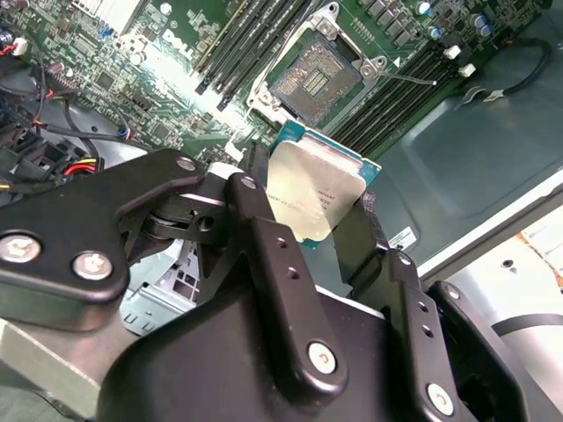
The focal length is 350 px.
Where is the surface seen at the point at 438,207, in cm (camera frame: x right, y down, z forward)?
(10.4, -0.1, 22.9)

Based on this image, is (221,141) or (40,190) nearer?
(40,190)

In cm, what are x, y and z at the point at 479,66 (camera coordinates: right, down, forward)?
(16.1, -11.5, 27.8)

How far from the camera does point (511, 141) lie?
0.706 ft

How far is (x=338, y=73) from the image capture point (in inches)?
11.02

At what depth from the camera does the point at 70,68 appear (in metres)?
0.280

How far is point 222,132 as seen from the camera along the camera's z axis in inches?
12.20

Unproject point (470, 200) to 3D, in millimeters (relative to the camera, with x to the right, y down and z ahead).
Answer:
(116, -5, 212)

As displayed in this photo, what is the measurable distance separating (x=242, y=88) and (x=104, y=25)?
0.113m

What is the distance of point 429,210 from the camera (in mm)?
234

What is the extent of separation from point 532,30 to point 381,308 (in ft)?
0.880

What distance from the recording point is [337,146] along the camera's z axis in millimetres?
141

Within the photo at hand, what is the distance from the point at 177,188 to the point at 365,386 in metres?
0.066

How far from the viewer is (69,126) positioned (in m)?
0.295

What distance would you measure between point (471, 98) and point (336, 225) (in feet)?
0.620

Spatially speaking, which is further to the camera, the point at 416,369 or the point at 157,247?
the point at 157,247

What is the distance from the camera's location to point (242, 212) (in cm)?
9.4

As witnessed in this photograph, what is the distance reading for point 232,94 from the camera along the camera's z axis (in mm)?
288

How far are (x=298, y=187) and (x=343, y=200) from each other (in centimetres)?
2.1

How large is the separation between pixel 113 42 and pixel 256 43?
11.2cm

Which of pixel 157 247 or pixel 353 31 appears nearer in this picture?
pixel 157 247

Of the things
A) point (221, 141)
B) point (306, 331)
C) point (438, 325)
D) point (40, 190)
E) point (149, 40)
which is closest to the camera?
point (306, 331)

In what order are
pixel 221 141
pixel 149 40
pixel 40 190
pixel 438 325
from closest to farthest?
1. pixel 438 325
2. pixel 40 190
3. pixel 149 40
4. pixel 221 141
